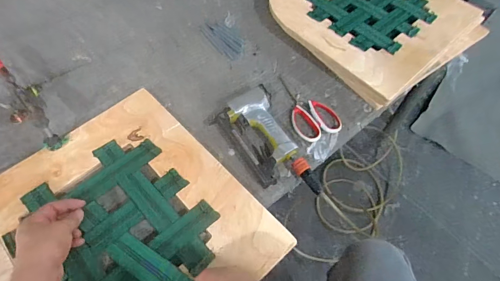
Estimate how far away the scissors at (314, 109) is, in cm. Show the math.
Edge pixels: (281, 83), (342, 121)
Real span across the line of sight ≈ 15.8 cm
Apparent span = sqrt((342 - 281)^2 + (121 - 83)^2) = 72 px
Focal length ≈ 340 px
Depth = focal length * real span / apparent span = 340 * 15.8 / 72 = 74.6 cm
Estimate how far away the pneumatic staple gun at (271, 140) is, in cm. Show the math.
Edge pixels: (256, 86), (317, 195)
Real span across the line of sight ≈ 24.4 cm
Apparent span = sqrt((317 - 256)^2 + (195 - 86)^2) = 125 px
Depth = focal length * real span / apparent span = 340 * 24.4 / 125 = 66.4 cm
